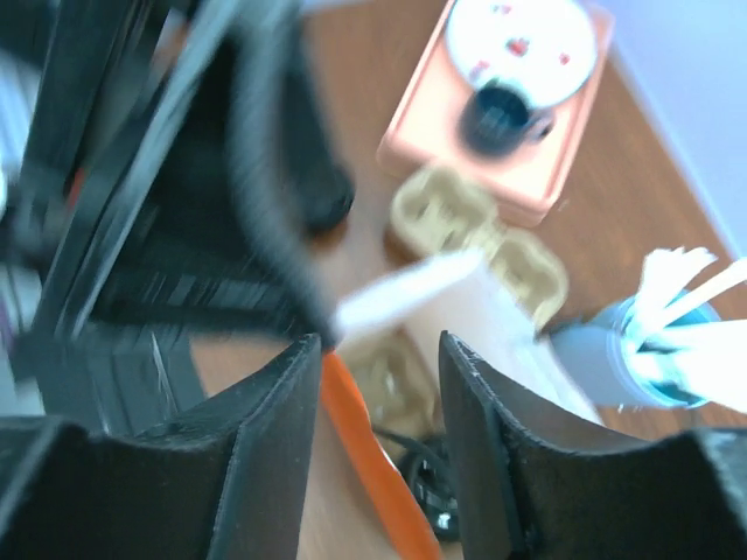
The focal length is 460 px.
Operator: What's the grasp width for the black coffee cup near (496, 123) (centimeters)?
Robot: About 8.2cm.
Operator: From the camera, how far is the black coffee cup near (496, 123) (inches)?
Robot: Depth: 22.2in.
